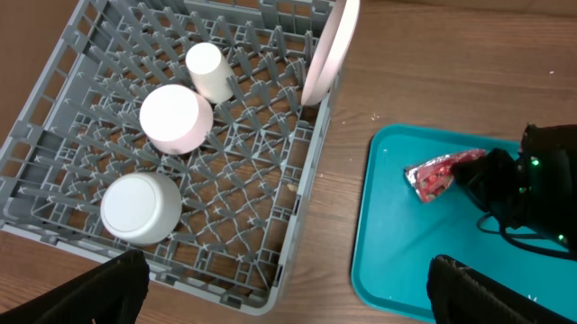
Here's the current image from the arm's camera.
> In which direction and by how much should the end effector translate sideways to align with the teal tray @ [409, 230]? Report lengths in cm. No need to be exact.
20 cm to the right, approximately.
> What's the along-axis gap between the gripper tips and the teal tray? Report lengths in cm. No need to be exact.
Estimated 31 cm.
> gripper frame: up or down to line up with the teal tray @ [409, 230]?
Shift down.
